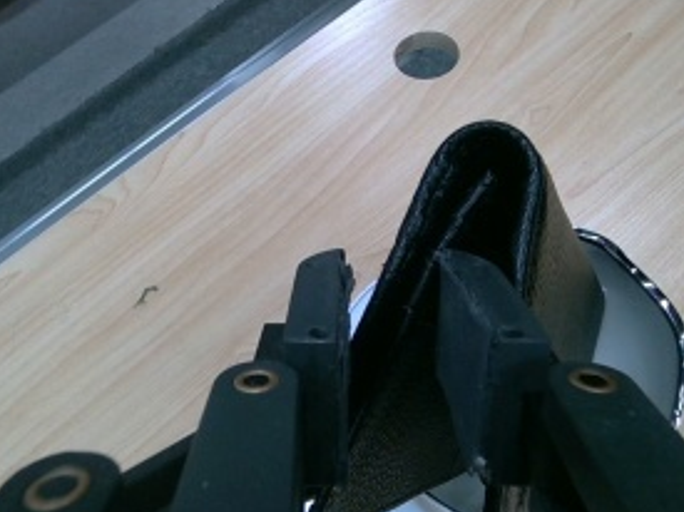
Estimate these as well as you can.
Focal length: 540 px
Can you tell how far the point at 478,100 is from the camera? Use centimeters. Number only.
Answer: 39.0
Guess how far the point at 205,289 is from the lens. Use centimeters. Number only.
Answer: 35.2
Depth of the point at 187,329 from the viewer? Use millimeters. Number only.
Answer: 341
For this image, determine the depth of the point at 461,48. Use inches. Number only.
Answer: 16.3
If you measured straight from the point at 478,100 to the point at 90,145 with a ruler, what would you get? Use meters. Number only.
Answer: 1.092
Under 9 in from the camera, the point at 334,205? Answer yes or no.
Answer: No.
